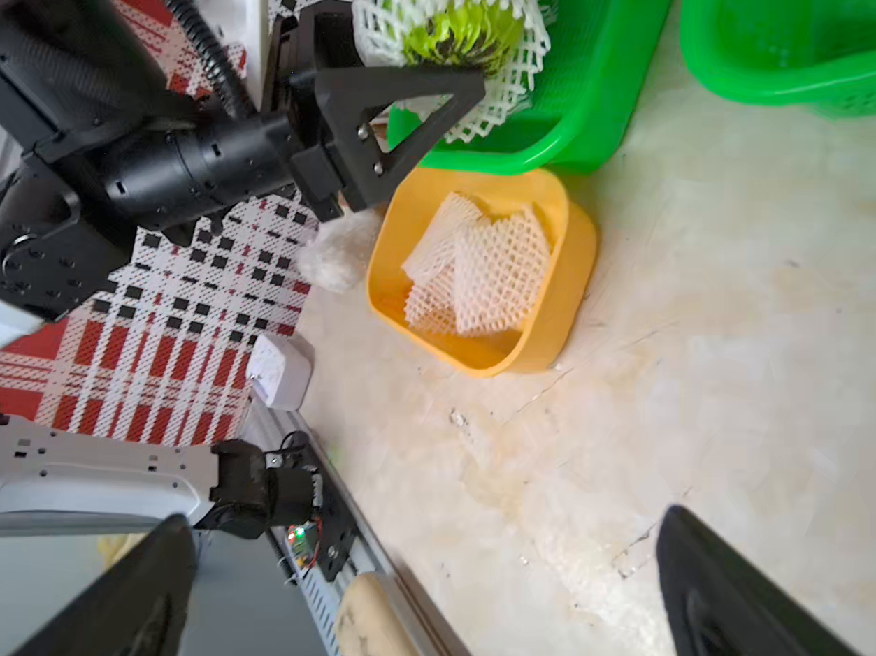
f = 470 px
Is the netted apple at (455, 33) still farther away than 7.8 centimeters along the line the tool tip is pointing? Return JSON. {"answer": true}
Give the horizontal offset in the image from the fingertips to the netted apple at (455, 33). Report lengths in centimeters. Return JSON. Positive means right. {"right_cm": 1.6}
